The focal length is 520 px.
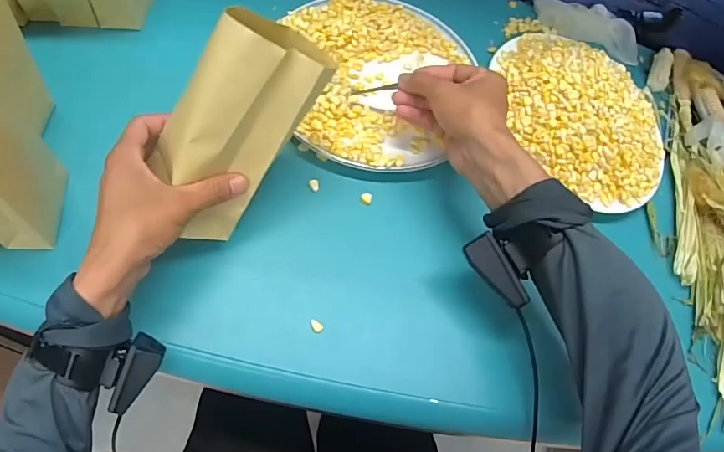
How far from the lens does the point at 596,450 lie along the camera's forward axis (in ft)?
1.101

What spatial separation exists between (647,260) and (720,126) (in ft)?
0.746

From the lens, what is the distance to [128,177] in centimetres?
35.9

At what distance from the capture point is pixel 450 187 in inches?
21.15

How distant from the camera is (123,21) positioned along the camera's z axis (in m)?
0.539

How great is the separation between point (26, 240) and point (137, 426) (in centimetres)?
72.6

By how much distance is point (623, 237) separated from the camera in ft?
1.779

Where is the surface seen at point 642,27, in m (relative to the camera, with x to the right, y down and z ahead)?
(0.441, -0.297, 0.660)

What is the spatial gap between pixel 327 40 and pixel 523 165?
0.885ft

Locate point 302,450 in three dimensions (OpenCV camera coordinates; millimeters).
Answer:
(-70, 290, 620)

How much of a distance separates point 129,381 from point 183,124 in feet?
0.689

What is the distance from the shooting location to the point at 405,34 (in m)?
0.586

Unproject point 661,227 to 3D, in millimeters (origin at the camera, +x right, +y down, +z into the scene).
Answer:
(367, -1, 547)

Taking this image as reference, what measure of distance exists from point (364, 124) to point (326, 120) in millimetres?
41

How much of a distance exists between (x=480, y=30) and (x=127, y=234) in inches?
20.35

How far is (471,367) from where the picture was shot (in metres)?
0.460

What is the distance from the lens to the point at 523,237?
412 mm

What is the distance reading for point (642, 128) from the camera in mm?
547
